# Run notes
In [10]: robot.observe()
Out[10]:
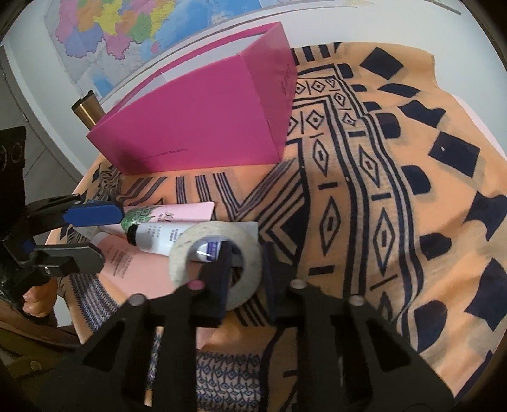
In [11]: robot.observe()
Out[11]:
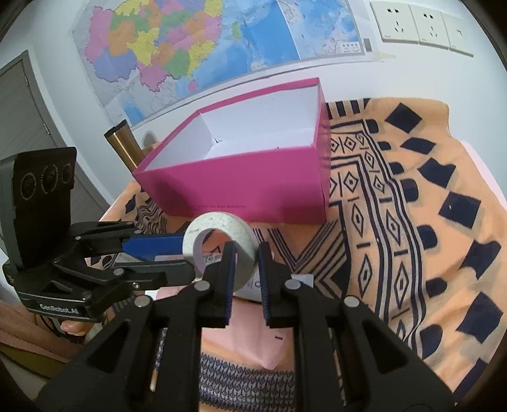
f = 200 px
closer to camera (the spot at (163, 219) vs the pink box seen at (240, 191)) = the pink box seen at (240, 191)
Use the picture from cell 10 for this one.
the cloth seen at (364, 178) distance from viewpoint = 13.3 cm
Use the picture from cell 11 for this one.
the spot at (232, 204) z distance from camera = 24.3 cm
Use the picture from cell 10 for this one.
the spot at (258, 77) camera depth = 12.6 cm
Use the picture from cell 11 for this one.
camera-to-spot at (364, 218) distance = 19.0 cm
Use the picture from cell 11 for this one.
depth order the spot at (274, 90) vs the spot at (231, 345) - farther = the spot at (274, 90)
